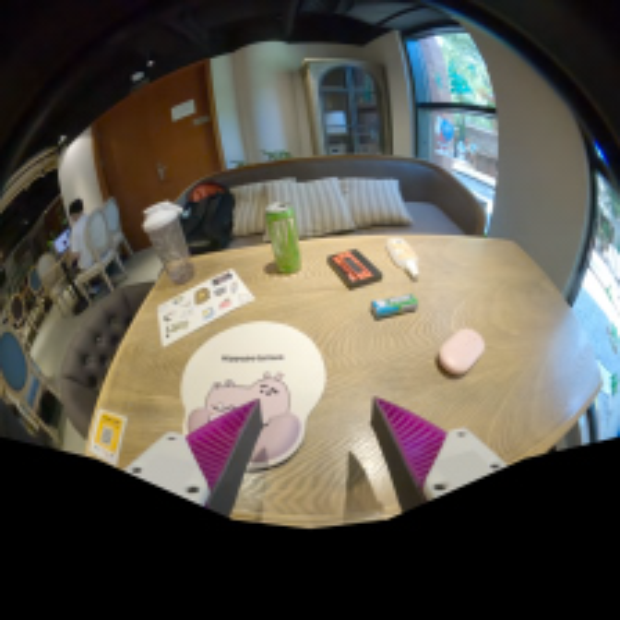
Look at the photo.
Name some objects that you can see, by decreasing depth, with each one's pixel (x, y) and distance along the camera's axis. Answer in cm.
striped pillow: [250, 197]; 133.8 cm
black backpack: [206, 222]; 122.3 cm
striped pillow: [319, 208]; 118.2 cm
striped pillow: [372, 203]; 116.6 cm
green drink can: [280, 222]; 45.1 cm
clear plastic cup: [161, 222]; 44.2 cm
green blue small packet: [383, 308]; 39.9 cm
white cartoon placemat: [280, 366]; 35.5 cm
pink oval case: [458, 355]; 31.0 cm

